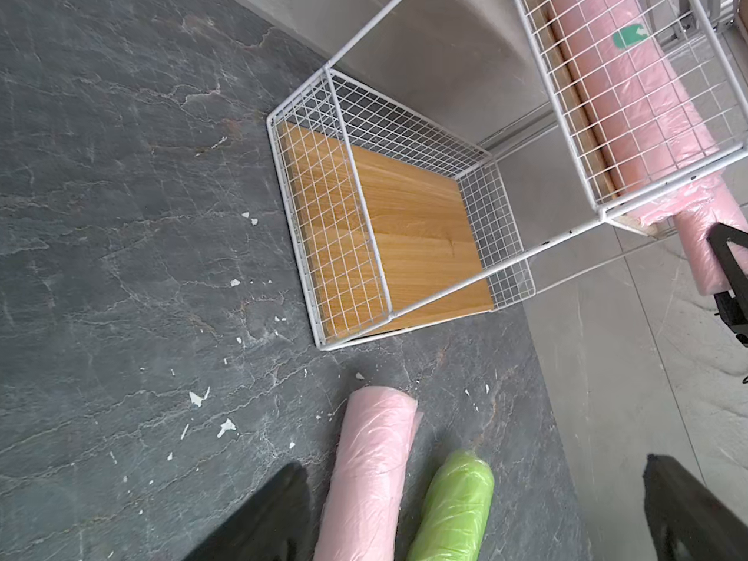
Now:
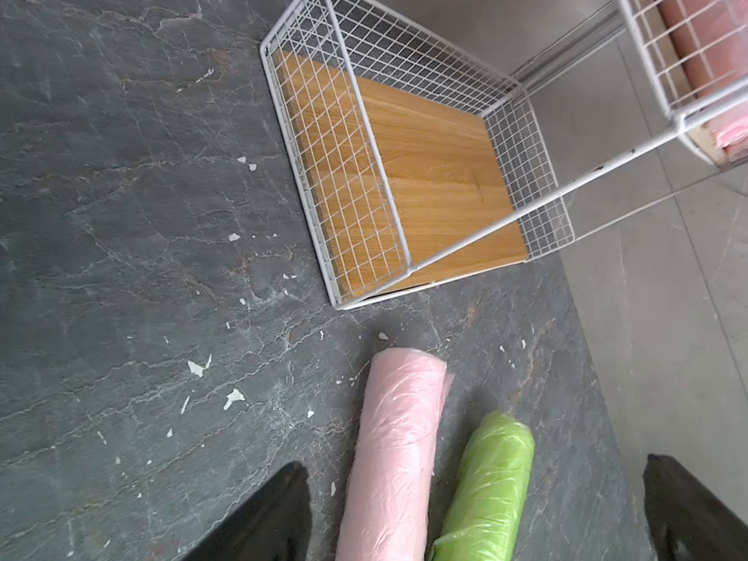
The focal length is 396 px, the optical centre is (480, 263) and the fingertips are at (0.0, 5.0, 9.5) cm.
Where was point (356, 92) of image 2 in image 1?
[350, 160]
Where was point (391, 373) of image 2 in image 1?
[367, 409]
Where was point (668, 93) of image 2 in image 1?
[595, 192]
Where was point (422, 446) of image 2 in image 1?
[393, 477]
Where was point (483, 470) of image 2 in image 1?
[446, 504]
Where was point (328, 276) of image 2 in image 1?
[314, 319]
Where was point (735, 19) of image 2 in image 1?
[638, 146]
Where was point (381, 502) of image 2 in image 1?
[354, 526]
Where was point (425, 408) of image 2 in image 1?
[397, 442]
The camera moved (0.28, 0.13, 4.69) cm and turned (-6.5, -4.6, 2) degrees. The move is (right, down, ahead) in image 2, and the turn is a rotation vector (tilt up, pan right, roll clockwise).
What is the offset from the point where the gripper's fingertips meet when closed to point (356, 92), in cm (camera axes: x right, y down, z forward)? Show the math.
In image 1: (350, 160)
Lens distortion: small, but non-square pixels can throw off triangulation
Depth ≈ 25.1 cm
Right of the camera ≈ -7.9 cm
Down from the camera ≈ -10.1 cm
Offset = (right, down, depth) - fingertips = (-7.9, -10.1, 25.1) - (0.0, 5.0, 9.5) = (-7.9, -15.1, 15.6) cm
Would the fingertips close on that exact spot? no
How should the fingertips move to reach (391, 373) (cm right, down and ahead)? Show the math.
In image 1: (367, 409)
Lens distortion: small
With the camera's turn undone = (367, 409) rotated by (6.5, 4.6, -2) degrees = (408, 361)
Shift in x = 408 - 391 = 17 px
Pixels from centre = 408 - 480 = -72 px
Depth = (focal length · move right - pixels from centre · move ahead) / shift = (396 · 0.28 - (-72) · 4.69) / 17 = (110.88 - (-337.68)) / 17 = 448.56 / 17 = 26.4 cm
Right of the camera ≈ -5.9 cm
Down from the camera ≈ 6.9 cm
Offset = (right, down, depth) - fingertips = (-5.9, 6.9, 26.4) - (0.0, 5.0, 9.5) = (-5.9, 1.9, 16.9) cm
Would the fingertips close on that exact spot? no
